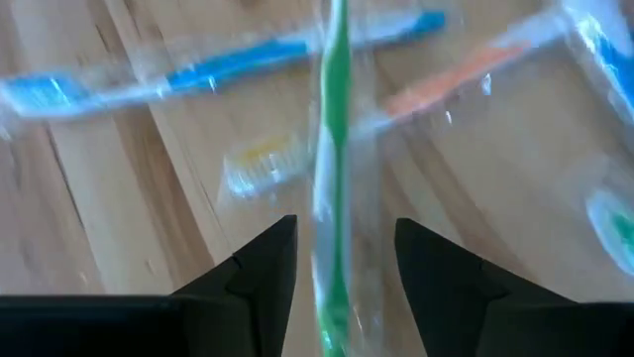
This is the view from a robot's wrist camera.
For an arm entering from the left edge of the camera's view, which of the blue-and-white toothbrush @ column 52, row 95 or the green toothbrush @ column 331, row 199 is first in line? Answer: The blue-and-white toothbrush
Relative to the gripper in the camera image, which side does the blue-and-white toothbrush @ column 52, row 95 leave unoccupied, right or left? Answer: Right
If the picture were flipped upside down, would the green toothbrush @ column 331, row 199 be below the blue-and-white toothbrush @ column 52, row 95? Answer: No
